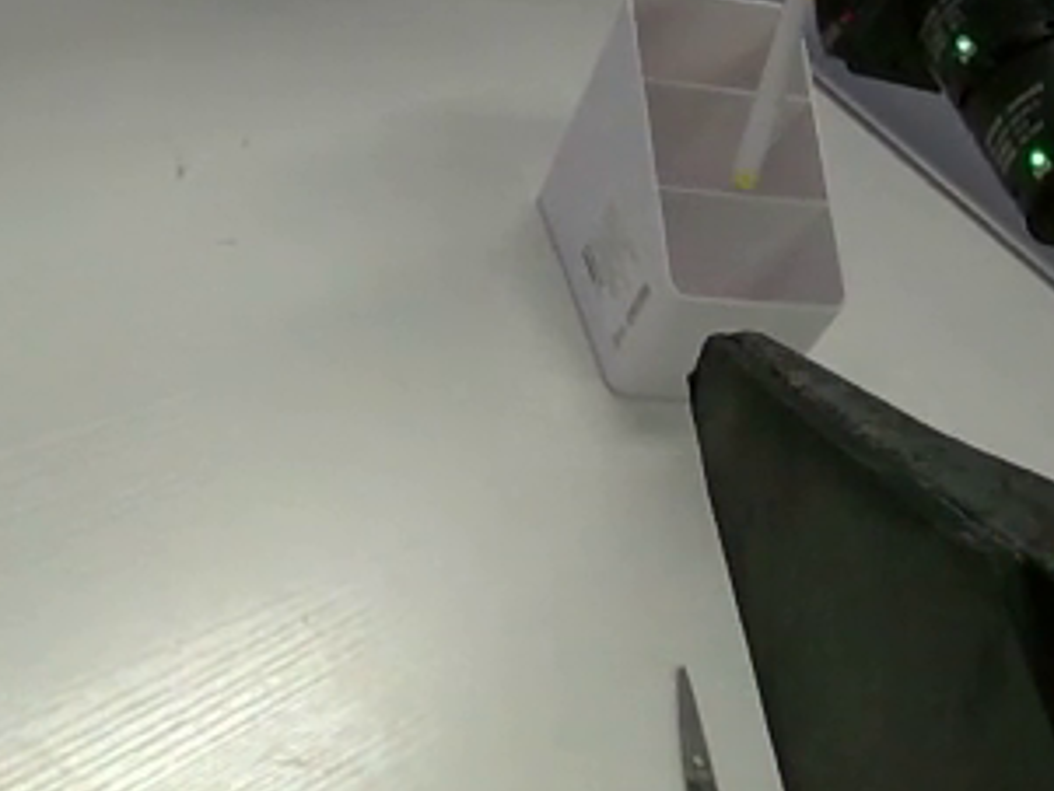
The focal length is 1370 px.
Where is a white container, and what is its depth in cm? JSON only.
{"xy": [681, 267], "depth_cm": 64.4}
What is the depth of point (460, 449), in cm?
59.5
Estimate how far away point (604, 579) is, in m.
0.565
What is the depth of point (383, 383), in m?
0.611
